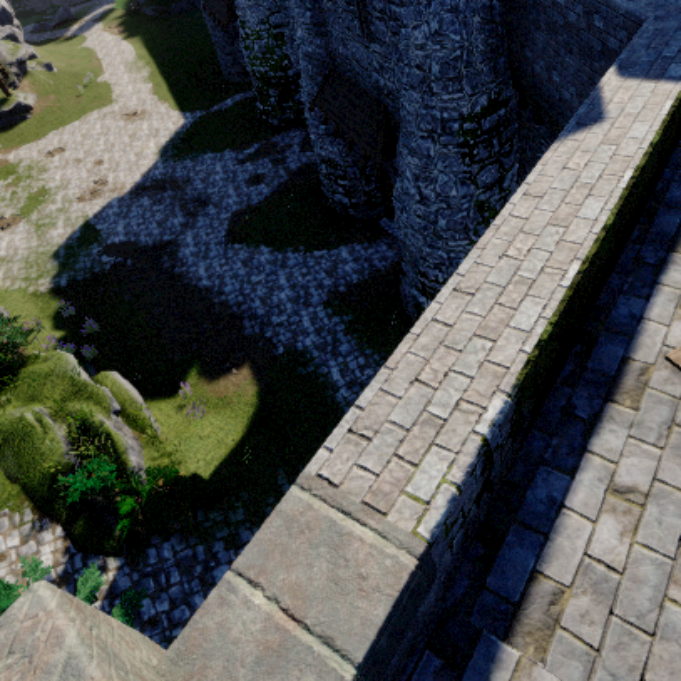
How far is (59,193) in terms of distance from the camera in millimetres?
30158

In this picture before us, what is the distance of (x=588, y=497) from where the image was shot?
13.5 ft

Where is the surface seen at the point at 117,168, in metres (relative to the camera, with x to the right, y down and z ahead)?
(-12.58, -9.91, 30.90)

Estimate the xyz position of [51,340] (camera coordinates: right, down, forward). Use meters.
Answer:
(-10.69, -0.08, 20.82)

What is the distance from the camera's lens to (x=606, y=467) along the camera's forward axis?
4236 mm

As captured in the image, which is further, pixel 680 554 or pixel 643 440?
pixel 643 440

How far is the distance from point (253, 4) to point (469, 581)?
30.4 metres

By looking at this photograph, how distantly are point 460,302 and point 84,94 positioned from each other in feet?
148

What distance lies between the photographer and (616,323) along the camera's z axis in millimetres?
5111

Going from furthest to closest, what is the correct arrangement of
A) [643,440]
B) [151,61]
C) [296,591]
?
1. [151,61]
2. [643,440]
3. [296,591]

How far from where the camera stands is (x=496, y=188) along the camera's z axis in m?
14.6

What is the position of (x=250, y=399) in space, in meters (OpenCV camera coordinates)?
(-2.90, 1.86, 18.00)

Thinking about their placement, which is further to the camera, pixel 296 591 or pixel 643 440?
pixel 643 440

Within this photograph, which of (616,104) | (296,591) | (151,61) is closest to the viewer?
(296,591)

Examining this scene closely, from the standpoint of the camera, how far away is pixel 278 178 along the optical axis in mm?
27127

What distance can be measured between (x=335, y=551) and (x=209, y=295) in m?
19.6

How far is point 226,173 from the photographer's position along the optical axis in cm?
2858

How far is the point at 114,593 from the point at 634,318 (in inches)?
509

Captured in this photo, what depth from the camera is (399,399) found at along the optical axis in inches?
153

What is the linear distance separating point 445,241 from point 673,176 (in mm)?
9096

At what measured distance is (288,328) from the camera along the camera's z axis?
776 inches

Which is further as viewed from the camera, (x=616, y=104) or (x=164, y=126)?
(x=164, y=126)

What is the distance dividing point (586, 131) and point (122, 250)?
76.8 ft
